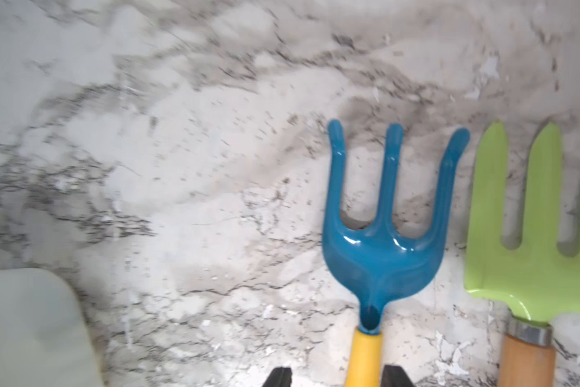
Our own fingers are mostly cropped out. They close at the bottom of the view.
<question>In image terms, is the green fork at (541,259) left of the end effector? Answer yes or no.</question>
<answer>no</answer>
<question>What is the fingertip distance to the blue three-tined hand rake at (385,250)?</question>
<answer>about 79 millimeters</answer>
<question>In the direction the gripper is pointing, how far off is the green fork at (541,259)?</question>
<answer>about 56 millimeters</answer>
<question>Identify whether the end effector should move up or down in the wrist image to point at the green fork at (541,259).</question>
<answer>up</answer>
